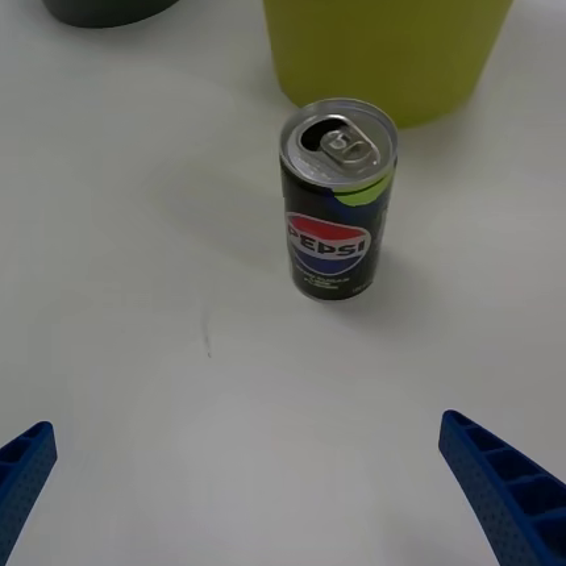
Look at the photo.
The camera is separated from the can by 0.22 m.
The breadth of the can is about 0.05 m.
